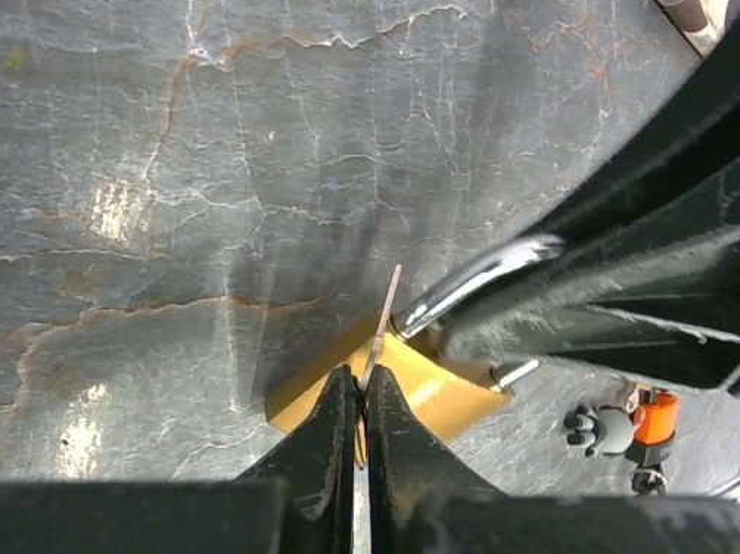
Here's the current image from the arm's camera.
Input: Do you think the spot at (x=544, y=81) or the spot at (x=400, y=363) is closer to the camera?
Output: the spot at (x=400, y=363)
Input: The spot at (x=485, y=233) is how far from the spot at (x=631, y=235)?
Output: ~9.6 centimeters
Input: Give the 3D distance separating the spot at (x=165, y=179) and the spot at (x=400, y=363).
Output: ~8.0 centimeters
